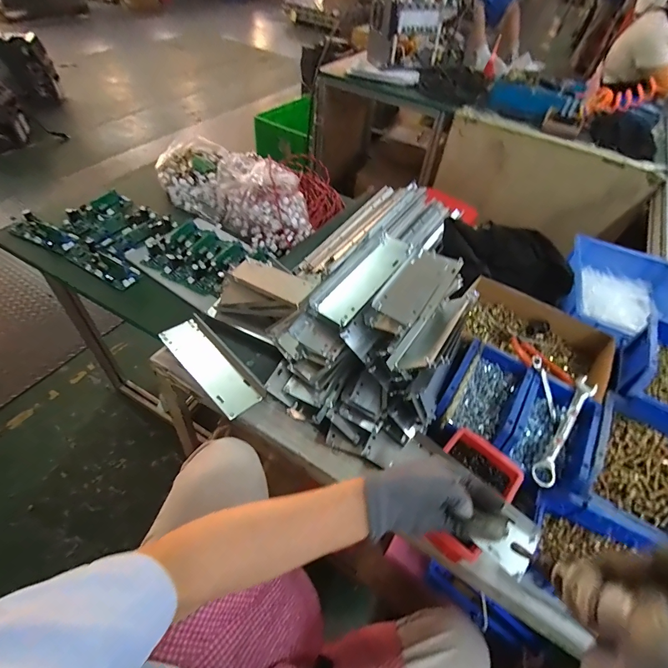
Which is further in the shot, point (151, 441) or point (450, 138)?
point (450, 138)

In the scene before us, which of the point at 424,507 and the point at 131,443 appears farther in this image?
the point at 131,443

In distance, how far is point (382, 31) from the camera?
1701 millimetres

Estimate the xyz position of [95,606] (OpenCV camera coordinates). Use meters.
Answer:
(-0.160, 0.183, 0.248)

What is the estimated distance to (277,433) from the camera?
54.3 cm

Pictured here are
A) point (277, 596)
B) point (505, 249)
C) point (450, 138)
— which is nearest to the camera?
point (277, 596)

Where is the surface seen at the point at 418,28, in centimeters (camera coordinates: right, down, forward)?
(40.2, -145.4, 175.8)

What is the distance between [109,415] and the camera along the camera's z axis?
1.320 metres

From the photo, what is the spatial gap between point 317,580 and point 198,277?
908mm

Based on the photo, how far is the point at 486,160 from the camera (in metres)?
1.564

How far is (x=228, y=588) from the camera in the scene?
0.326 m

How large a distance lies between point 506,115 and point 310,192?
102.2cm

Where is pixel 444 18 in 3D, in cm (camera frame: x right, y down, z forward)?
(52.7, -150.3, 176.2)

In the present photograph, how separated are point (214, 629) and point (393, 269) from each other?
0.525 meters

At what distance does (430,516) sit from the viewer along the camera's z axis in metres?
0.372

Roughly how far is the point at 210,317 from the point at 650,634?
639 mm

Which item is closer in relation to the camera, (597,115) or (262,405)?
(262,405)

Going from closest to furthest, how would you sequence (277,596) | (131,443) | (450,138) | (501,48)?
(277,596), (131,443), (450,138), (501,48)

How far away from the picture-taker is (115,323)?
153.5 centimetres

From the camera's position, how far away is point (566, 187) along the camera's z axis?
149.1cm

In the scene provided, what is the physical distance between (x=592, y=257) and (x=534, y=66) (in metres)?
1.434

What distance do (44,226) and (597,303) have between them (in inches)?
47.84

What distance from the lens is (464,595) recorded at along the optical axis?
0.696 metres
